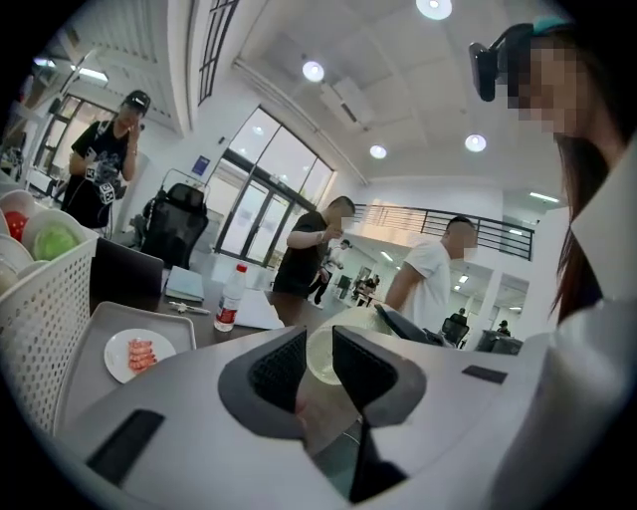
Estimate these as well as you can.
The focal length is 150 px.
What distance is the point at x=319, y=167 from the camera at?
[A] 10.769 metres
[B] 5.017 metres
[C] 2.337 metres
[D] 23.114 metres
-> [B]
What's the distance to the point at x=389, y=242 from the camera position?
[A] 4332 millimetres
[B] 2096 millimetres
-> [A]
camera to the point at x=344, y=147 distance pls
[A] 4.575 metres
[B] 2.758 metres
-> [A]
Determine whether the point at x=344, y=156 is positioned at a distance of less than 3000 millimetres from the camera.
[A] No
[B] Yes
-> [A]
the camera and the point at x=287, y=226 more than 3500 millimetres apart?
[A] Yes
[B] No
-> [A]
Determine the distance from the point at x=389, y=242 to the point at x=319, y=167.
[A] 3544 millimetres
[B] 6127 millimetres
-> [A]
